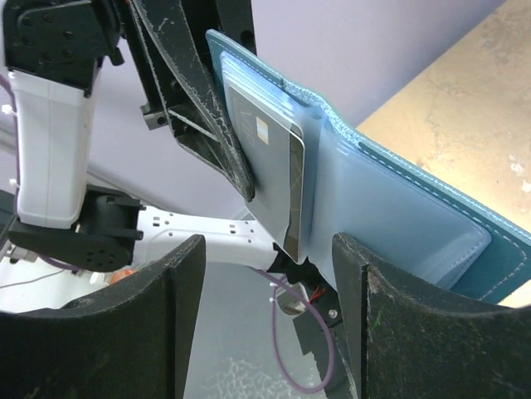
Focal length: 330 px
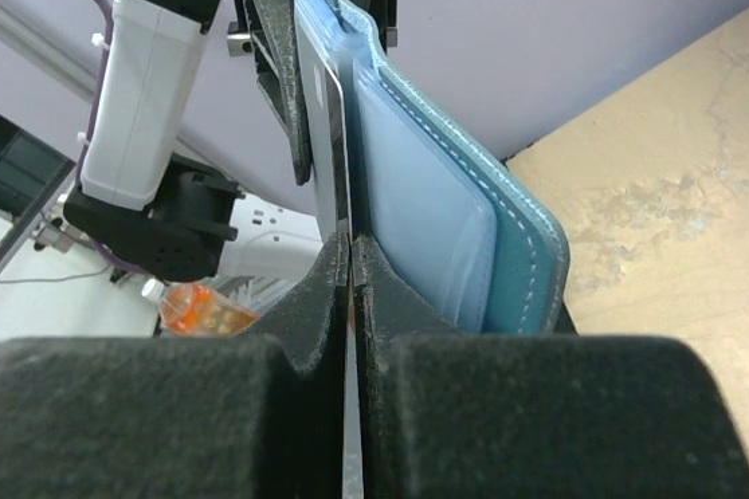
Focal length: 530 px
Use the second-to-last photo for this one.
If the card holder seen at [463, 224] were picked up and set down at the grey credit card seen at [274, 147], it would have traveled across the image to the left.
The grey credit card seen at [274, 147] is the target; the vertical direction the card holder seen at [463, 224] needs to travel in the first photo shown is up.
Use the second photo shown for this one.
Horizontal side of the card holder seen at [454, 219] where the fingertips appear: left
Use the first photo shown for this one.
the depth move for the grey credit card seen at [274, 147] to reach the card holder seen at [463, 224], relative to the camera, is closer
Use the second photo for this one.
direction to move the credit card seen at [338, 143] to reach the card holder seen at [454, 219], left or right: right
